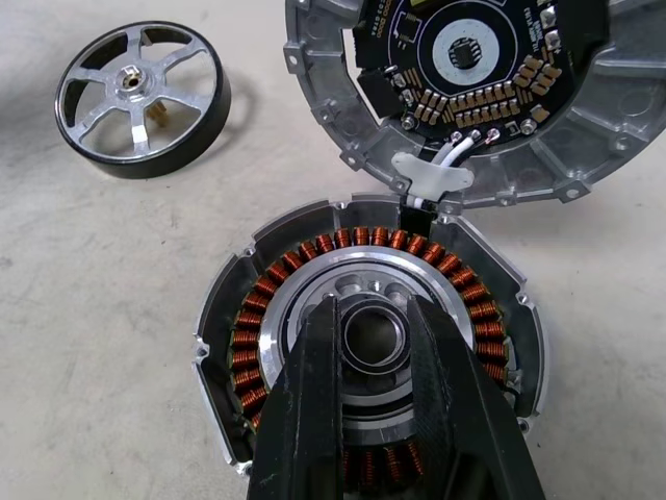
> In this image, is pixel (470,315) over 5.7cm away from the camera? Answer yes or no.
Yes.
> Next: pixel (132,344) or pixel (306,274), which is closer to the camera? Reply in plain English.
Between pixel (132,344) and pixel (306,274), the one closer to the camera is pixel (306,274).
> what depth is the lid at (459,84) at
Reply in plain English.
In camera coordinates, the lid at (459,84) has a depth of 10.3cm.
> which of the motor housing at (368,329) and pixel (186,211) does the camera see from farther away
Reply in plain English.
Of the two, the motor housing at (368,329) and pixel (186,211), the farther is pixel (186,211).
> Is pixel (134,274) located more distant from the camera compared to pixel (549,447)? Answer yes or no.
Yes.
